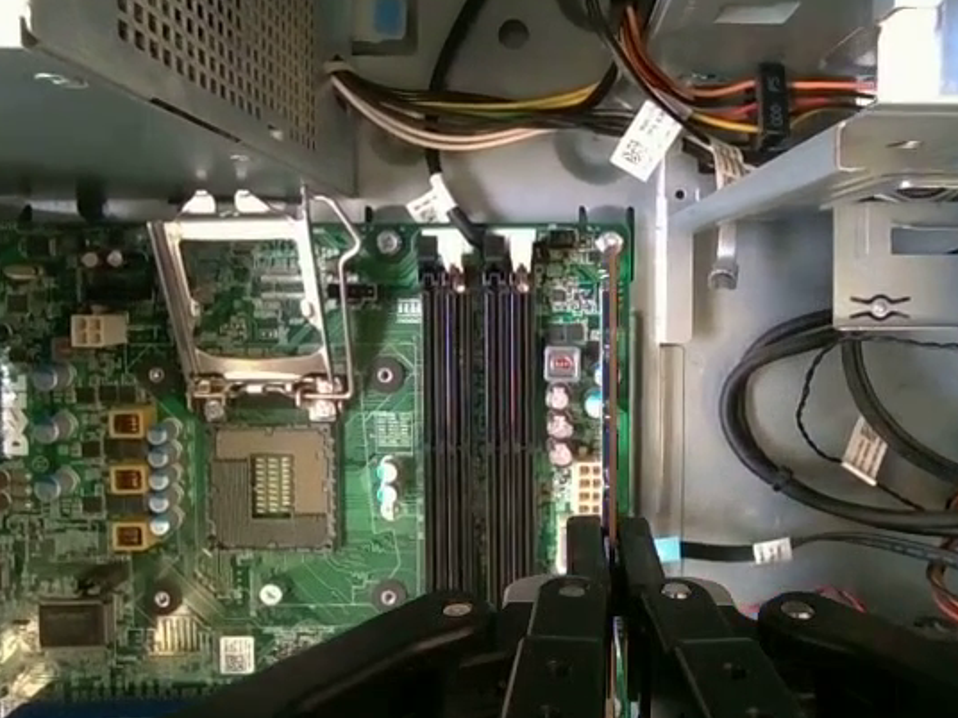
what depth is the drive cage at (882,25) at
Report lengths in centimetres. Number only.
8.6

With the gripper opened to 2.2 cm, will the CPU socket at (265,490) fit between the fingers?
No

What's the camera depth reading for the ram at (608,386), in centimetres? Number only.
22.9

How far away from the viewer does the CPU socket at (265,490) sit, in centimetres? Number only.
23.2

